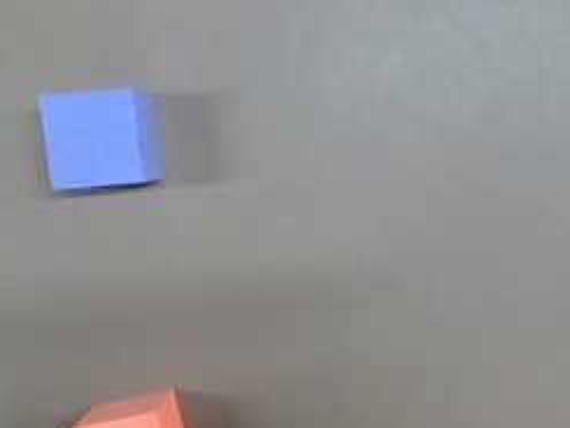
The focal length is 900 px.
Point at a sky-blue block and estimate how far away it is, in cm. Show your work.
Location: (101, 136)
Opposite edges: (96, 92), (104, 187)
Apparent span = sqrt((104 - 96)^2 + (187 - 92)^2) = 95 px
Actual span ≈ 5.9 cm
Depth = focal length * actual span / apparent span = 900 * 5.9 / 95 = 55.9 cm
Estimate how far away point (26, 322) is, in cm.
66.1
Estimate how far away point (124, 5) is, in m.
0.61
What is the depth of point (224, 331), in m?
0.66
